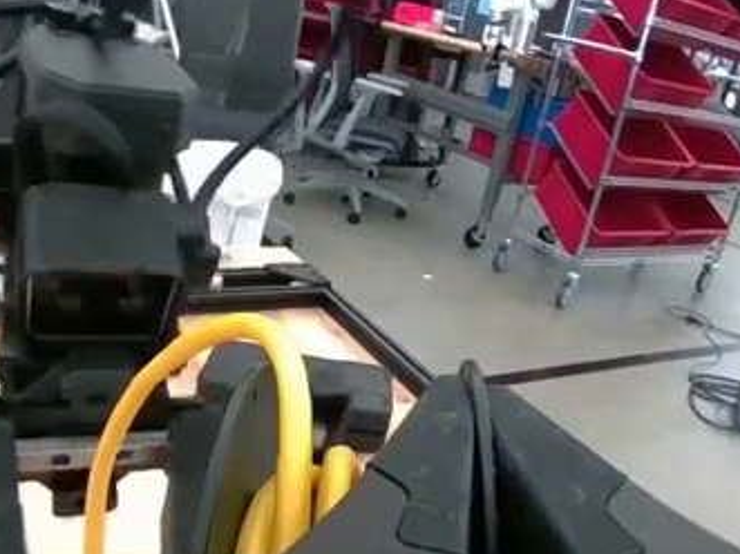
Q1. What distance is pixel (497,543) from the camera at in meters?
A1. 0.08 metres

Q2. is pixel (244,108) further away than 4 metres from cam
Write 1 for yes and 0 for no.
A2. 0

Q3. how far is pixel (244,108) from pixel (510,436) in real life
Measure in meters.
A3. 3.20 metres

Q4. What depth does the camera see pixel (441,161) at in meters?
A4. 4.78 metres

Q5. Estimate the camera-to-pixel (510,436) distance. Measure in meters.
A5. 0.08 metres

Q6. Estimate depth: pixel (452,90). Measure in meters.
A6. 3.96 metres

